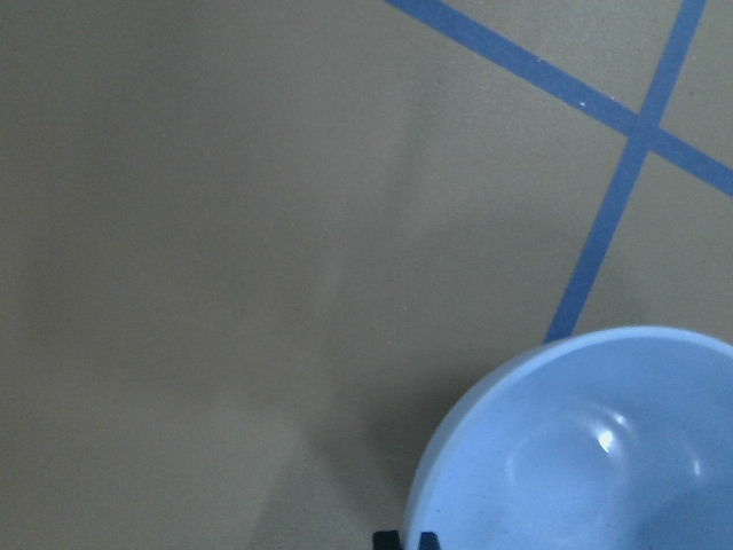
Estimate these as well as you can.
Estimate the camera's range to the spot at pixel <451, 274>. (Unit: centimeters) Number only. 19.7
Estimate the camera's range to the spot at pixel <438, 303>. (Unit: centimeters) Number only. 19.7
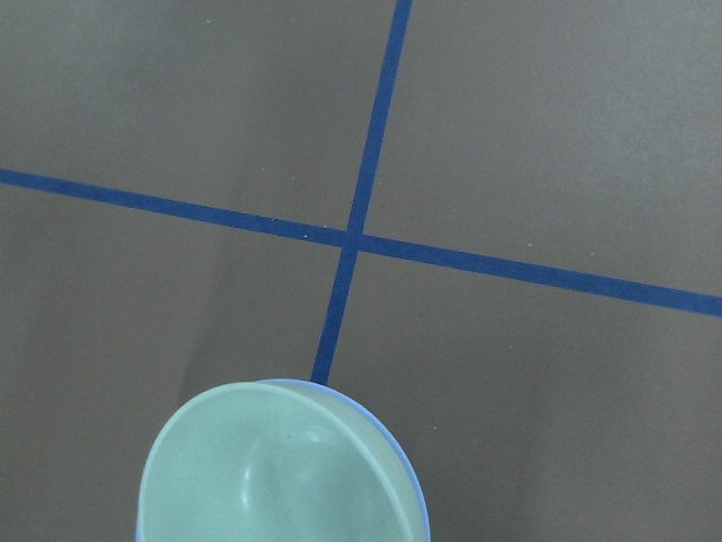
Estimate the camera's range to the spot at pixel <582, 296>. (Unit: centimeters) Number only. 27.8
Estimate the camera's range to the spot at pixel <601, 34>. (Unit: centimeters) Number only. 30.2
